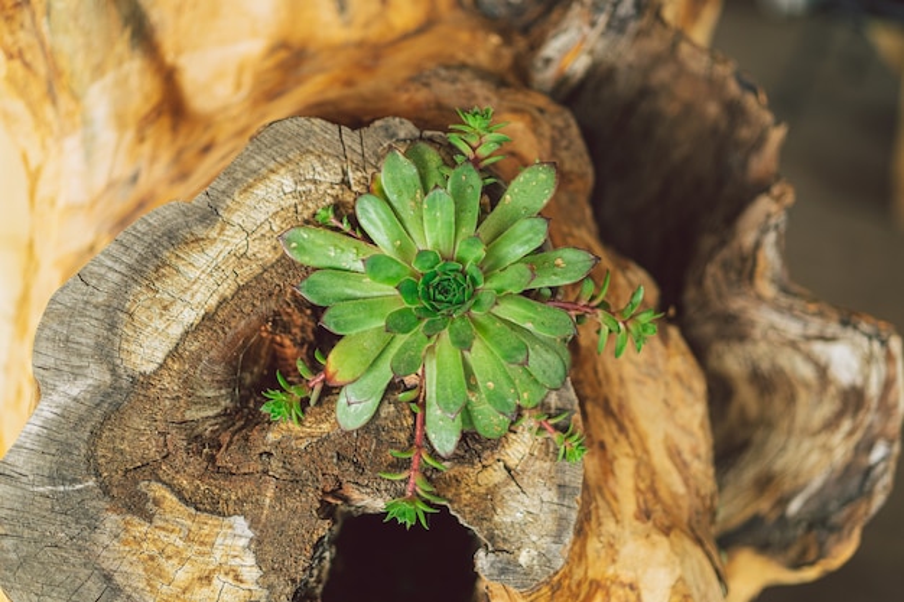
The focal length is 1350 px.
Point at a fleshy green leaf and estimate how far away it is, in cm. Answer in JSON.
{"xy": [341, 286], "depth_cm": 41.3}
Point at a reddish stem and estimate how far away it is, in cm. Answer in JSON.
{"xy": [418, 441], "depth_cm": 41.7}
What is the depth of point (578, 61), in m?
0.538
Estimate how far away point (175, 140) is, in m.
0.498
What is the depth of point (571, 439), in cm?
41.8
